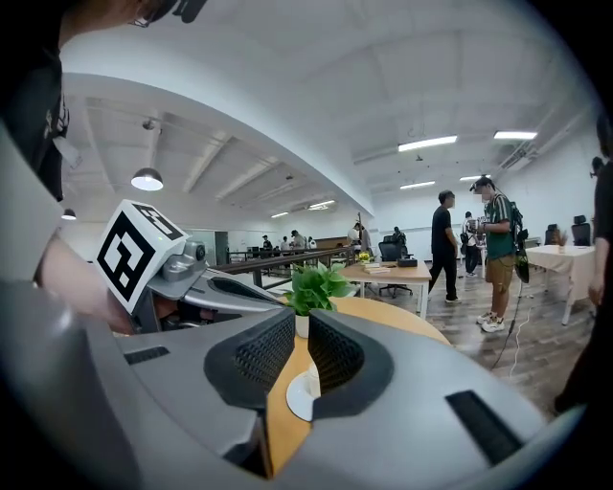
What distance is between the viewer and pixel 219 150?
116.52 inches

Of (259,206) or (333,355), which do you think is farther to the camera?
(259,206)

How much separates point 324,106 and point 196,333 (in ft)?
10.637

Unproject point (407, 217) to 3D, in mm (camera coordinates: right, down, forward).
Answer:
(4034, -919, 5015)

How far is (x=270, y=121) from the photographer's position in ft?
4.418

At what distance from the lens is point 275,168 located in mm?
3970

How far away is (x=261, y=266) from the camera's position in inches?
45.47

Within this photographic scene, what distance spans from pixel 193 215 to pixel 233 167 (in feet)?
9.476

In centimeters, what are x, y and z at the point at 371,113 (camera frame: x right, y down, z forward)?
(129.6, -252.6, 216.7)

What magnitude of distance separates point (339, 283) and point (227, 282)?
346mm

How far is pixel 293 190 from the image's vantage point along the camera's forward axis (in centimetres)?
541.0

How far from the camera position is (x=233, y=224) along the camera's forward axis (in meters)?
6.017

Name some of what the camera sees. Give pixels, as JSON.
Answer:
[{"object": "pale cup", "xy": [313, 380]}, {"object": "dish", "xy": [295, 398]}]

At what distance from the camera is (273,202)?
6161mm

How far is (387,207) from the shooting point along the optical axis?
17.697 feet

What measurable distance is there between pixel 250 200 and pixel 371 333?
6562mm

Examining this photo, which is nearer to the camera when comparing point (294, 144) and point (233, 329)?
point (233, 329)

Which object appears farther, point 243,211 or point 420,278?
point 243,211
